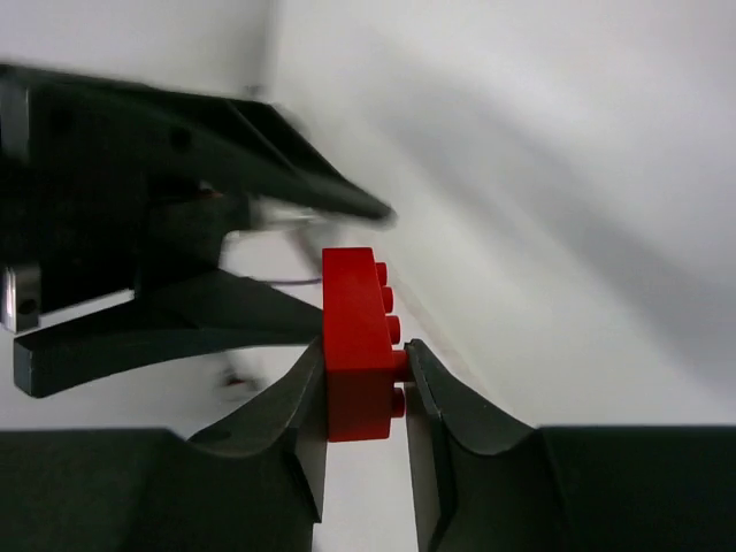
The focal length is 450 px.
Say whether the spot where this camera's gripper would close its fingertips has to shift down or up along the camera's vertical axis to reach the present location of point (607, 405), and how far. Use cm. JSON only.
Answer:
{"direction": "down", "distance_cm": 7.0}

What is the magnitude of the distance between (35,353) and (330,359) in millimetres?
99

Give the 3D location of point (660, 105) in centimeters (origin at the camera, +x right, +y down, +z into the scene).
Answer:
(17.7, -11.0, 27.8)

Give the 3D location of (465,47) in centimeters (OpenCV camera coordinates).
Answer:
(7.8, -20.6, 39.6)

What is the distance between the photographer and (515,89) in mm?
360

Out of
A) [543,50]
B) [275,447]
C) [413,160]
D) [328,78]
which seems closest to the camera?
[275,447]

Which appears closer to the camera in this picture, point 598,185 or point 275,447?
point 275,447

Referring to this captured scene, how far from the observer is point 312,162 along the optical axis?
0.188 metres

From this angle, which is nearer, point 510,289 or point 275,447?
point 275,447

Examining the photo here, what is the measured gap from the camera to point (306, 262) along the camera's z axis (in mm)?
677

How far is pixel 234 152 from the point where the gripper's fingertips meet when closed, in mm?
80

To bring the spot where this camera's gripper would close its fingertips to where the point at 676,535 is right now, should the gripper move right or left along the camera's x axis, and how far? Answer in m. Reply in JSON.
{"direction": "right", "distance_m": 0.022}

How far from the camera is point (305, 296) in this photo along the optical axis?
2.299 ft

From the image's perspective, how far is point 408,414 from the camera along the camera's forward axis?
121 mm

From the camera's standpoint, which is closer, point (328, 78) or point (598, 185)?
point (598, 185)

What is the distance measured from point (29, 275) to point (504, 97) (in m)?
0.346

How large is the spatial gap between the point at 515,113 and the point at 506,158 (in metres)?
0.035

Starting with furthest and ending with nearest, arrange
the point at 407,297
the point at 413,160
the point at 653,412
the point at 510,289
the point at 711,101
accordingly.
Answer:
the point at 407,297 → the point at 413,160 → the point at 510,289 → the point at 653,412 → the point at 711,101

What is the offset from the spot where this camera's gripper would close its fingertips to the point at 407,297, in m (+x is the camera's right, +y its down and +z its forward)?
(0.038, -0.004, 0.357)

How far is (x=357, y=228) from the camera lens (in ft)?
1.879

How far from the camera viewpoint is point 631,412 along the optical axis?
317 mm

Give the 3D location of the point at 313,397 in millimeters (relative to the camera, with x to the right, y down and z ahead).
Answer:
(-13, 24, 95)

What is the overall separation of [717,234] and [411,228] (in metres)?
0.278

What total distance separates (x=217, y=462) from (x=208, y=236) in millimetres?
185

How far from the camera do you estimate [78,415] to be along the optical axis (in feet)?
3.753

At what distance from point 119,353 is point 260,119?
0.366 ft

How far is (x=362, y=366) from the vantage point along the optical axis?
0.413 ft
